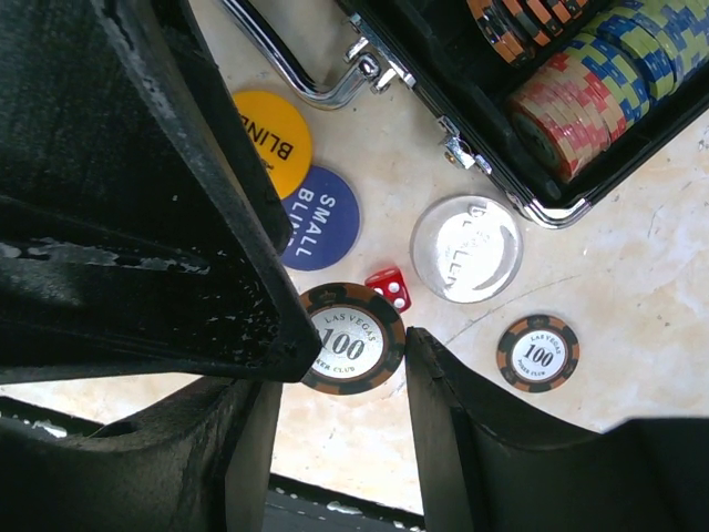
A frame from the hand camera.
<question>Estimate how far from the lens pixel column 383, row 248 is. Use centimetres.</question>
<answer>I'd say 22.3cm.</answer>
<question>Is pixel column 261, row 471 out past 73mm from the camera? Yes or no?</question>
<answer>yes</answer>
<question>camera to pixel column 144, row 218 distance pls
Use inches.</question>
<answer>It's roughly 2.9in from the lens.</answer>
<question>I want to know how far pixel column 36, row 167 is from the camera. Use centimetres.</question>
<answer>6.6cm or so.</answer>
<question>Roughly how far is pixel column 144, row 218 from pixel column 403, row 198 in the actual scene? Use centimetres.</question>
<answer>Somewhere around 15.5cm.</answer>
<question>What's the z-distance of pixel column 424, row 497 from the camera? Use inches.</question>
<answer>Roughly 4.4in from the viewpoint.</answer>
